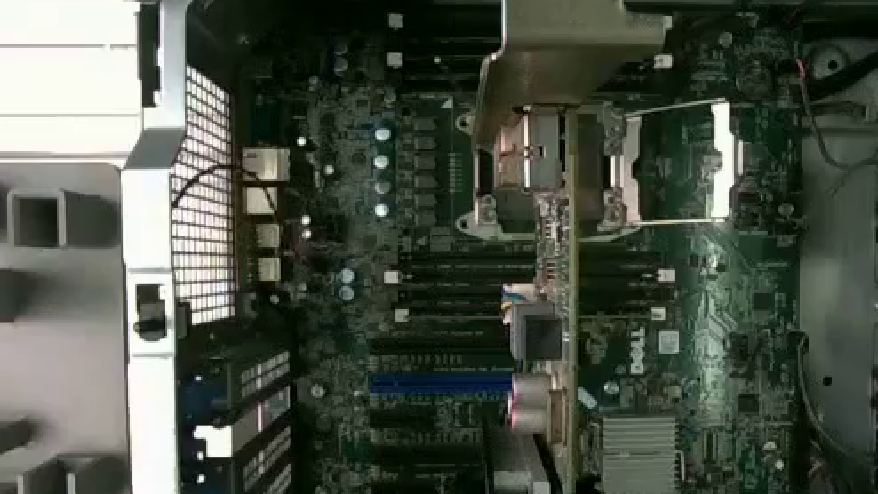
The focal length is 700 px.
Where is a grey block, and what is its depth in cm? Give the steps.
Pixel: (43, 215)
Endpoints: (62, 189), (62, 247)
Span in pixels = 247 - 189 = 58 px
Physical span ≈ 3.0 cm
Depth = focal length · physical span / span in pixels = 700 · 3.0 / 58 = 36.2 cm
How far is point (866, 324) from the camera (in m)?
0.41
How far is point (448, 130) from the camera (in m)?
0.39
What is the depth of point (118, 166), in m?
0.40
